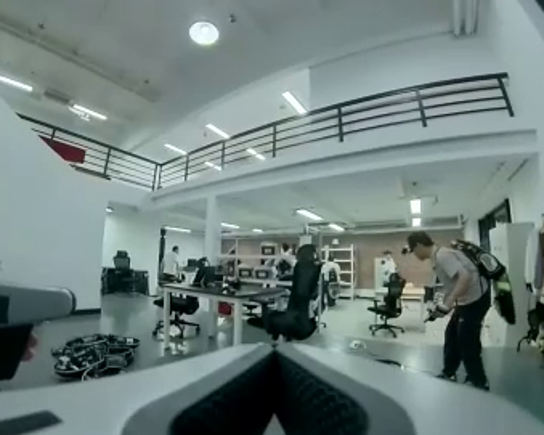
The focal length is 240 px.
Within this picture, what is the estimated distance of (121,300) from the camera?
16.535ft

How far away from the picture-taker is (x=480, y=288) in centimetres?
142.5

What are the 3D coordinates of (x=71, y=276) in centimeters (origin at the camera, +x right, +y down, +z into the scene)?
(-338.6, 98.0, 331.8)

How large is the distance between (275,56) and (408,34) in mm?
2670

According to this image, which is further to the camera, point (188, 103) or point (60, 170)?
point (188, 103)

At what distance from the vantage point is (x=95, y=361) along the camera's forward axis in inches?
65.93

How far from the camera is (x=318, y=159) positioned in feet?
12.142

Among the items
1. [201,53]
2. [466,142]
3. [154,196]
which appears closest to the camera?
[466,142]

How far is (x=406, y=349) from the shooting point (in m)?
2.553

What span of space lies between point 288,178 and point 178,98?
4.597m

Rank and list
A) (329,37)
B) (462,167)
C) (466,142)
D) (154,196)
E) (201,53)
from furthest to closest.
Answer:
1. (154,196)
2. (201,53)
3. (329,37)
4. (462,167)
5. (466,142)

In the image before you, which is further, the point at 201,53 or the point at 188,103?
the point at 188,103

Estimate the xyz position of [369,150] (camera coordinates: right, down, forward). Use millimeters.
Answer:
(1410, -980, 3280)

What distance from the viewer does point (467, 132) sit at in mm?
2545

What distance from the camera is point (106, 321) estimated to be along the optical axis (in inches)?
129.02

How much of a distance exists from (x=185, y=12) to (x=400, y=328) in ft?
24.707

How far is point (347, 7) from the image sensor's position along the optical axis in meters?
3.376

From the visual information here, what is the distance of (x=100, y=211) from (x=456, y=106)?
20.372 ft

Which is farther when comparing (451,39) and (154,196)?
(154,196)

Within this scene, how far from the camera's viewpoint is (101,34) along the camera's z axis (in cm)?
398.1

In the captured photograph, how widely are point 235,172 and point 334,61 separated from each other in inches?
116.15

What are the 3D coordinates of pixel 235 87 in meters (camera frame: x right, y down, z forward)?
(-0.912, -3.216, 5.532)

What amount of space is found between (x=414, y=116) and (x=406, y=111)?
145 mm
